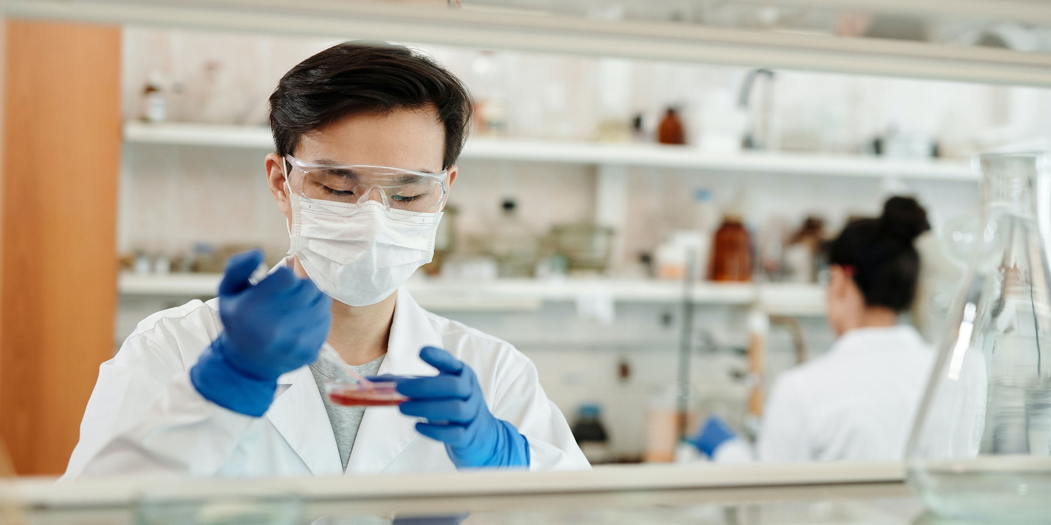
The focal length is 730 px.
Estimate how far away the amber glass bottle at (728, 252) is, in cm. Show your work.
Edges: (734, 217), (730, 281)
Real size: about 24.8 cm
Size in pixels = sqrt((734 - 730)^2 + (281 - 217)^2) = 64 px
Distance from the camera = focal length * real size / size in pixels = 730 * 24.8 / 64 = 282.9 cm
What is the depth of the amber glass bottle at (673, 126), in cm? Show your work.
Edges: (671, 107), (671, 144)
Real size: about 14.1 cm
Size in pixels = 144 - 107 = 37 px
Distance from the camera = focal length * real size / size in pixels = 730 * 14.1 / 37 = 278.2 cm
